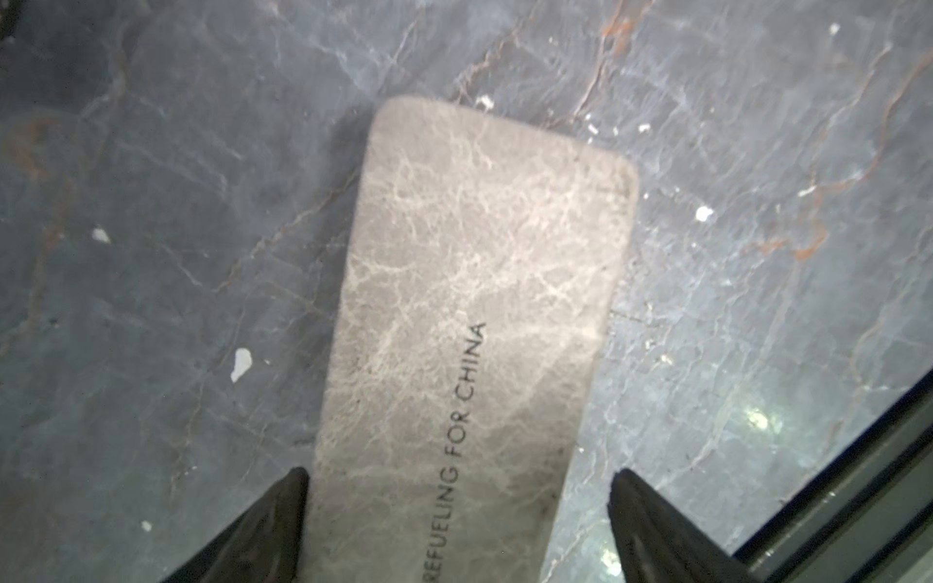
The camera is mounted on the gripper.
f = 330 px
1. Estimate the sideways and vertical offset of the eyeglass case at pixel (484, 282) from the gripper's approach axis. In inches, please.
right: 0.2 and up: 2.2
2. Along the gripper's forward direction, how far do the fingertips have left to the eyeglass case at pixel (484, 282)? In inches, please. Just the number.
0.3
